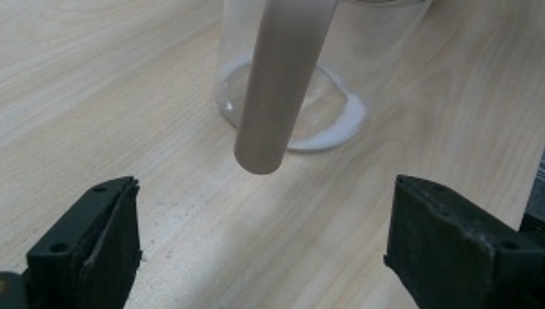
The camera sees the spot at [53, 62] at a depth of 18.9cm.
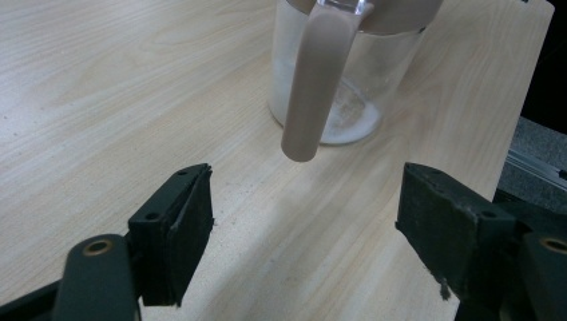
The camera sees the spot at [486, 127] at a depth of 21.0cm.
